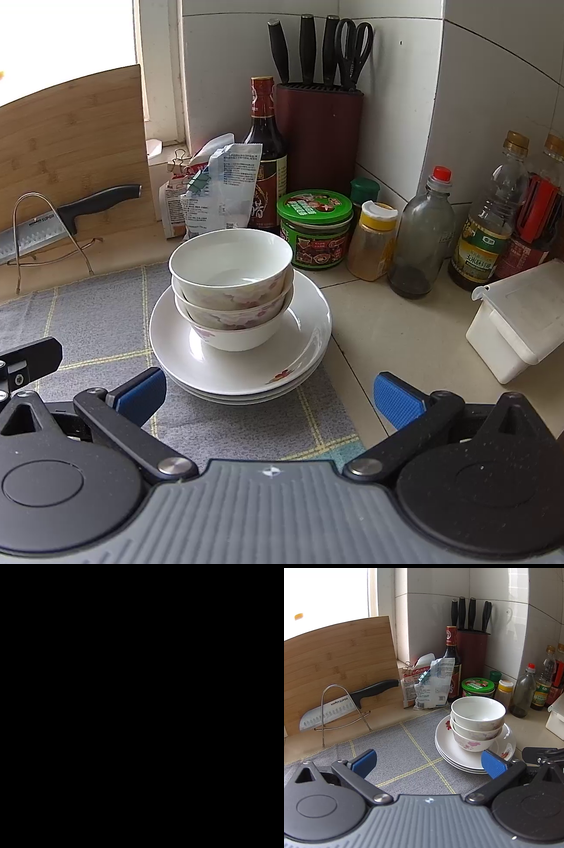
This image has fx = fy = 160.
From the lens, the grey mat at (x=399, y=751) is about 36.3 centimeters away.
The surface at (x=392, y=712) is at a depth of 49.5 centimeters.
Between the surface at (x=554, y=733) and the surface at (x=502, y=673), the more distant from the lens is the surface at (x=502, y=673).
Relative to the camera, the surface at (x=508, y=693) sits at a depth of 44.0 centimeters.
